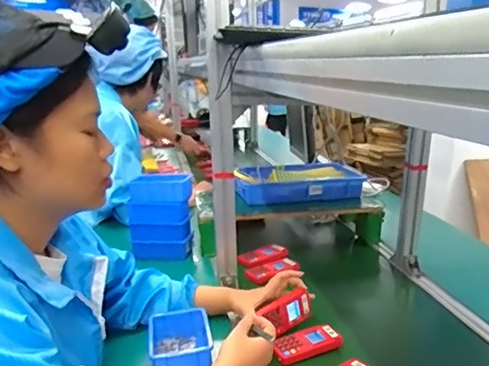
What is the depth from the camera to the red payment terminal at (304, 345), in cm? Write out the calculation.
Edges: (274, 356), (340, 333)
True size parallel to the image plane ≈ 12.5 cm
Size in the image = √((340 − 274)² + (356 − 333)²) = 70 px
Focal length ≈ 490 px
Depth = focal length × true size ÷ size in the image = 490 × 12.5 ÷ 70 = 87.5 cm
